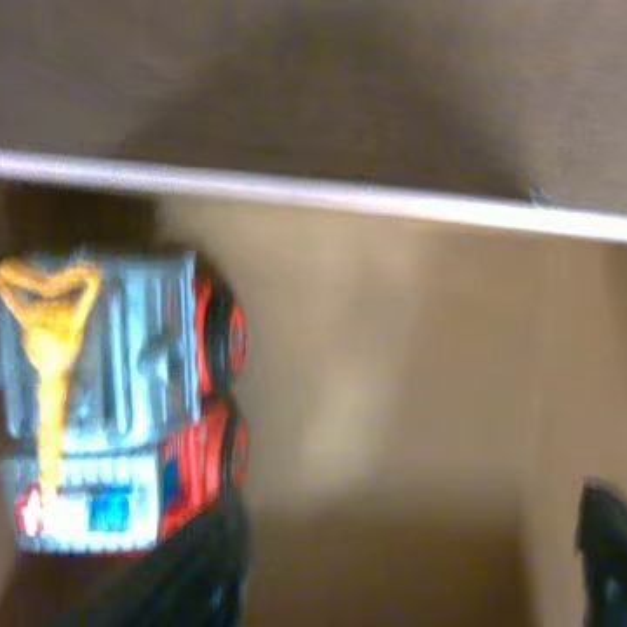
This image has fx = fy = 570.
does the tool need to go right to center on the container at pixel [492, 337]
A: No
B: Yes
B: Yes
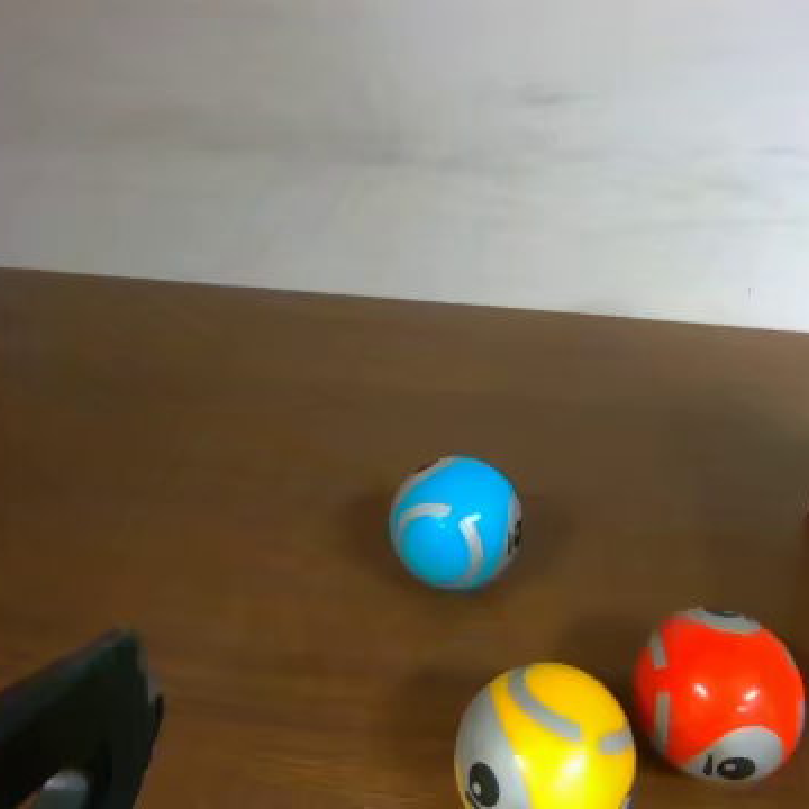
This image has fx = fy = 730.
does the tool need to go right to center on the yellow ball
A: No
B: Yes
B: Yes
